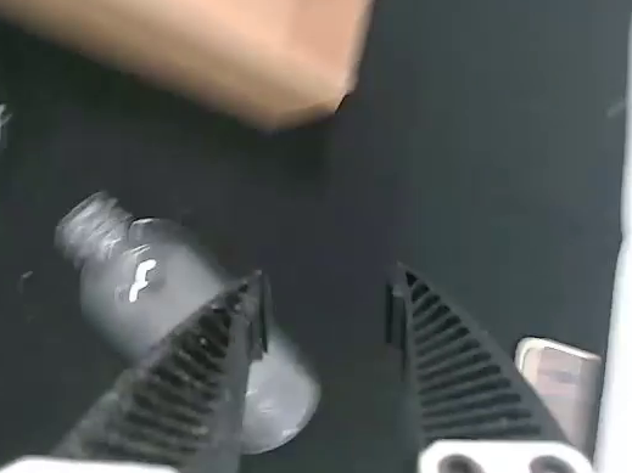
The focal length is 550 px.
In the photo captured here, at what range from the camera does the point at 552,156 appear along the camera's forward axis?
36.9 centimetres

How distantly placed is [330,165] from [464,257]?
11.0 centimetres

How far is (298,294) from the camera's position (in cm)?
25.6

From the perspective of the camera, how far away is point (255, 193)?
0.791 ft

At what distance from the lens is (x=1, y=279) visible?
7.36 inches

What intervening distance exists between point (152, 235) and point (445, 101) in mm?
184

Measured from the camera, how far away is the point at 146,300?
208mm

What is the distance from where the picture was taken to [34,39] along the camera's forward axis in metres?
0.189

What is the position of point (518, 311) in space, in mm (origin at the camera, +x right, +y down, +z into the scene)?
(129, 48, 354)

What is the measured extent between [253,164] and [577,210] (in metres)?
0.256

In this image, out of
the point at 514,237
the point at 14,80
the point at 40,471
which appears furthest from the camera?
the point at 514,237

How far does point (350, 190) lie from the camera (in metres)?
0.271

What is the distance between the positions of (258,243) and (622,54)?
344mm

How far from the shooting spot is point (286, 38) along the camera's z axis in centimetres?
23.9

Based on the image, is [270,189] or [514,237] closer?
[270,189]

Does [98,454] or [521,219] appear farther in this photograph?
[521,219]

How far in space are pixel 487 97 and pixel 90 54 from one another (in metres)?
0.229

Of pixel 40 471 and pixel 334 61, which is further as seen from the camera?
pixel 334 61

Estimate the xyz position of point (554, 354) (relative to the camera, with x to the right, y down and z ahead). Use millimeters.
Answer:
(161, 80, 375)

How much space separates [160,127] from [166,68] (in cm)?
2.2

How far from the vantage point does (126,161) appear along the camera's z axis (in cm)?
20.7

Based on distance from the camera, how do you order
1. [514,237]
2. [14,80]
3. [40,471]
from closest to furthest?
[40,471] → [14,80] → [514,237]

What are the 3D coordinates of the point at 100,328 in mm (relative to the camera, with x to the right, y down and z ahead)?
(-79, 34, 206)
